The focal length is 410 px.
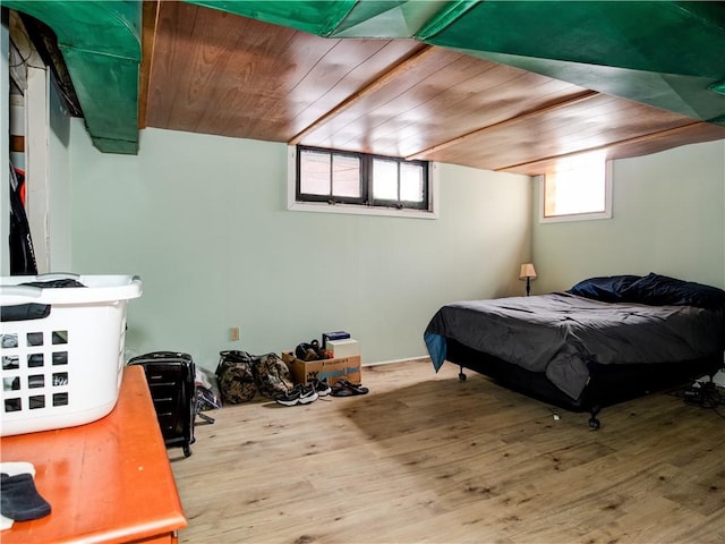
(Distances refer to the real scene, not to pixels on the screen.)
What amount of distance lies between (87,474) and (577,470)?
2.37m

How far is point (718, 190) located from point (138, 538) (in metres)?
4.73

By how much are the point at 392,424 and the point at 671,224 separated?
3324mm

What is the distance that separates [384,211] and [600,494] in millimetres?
3073

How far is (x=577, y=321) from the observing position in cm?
288

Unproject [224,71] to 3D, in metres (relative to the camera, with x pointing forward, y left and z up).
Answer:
(2.35, 0.78, 1.14)

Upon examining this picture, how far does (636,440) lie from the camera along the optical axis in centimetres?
263

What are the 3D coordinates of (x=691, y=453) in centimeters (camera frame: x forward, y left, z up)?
(246, -195, -108)

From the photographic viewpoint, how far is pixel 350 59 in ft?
7.24

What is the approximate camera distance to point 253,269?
3812mm

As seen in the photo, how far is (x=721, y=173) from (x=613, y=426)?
250 centimetres

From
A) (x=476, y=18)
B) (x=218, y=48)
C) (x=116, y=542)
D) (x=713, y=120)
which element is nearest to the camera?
(x=116, y=542)

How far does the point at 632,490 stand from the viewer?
6.79 feet

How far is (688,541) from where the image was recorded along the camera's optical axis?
1.70 meters

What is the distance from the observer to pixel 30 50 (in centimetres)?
183

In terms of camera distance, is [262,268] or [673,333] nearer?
[673,333]

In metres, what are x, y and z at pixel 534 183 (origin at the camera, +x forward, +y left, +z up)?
(5.37, -2.22, 1.15)

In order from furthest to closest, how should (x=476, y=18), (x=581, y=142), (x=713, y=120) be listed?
1. (x=581, y=142)
2. (x=713, y=120)
3. (x=476, y=18)

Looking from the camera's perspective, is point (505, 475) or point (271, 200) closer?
point (505, 475)

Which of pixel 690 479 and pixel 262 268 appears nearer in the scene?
pixel 690 479

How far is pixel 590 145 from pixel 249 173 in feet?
10.4

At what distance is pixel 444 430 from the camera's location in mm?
2777

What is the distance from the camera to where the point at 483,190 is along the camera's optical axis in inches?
198
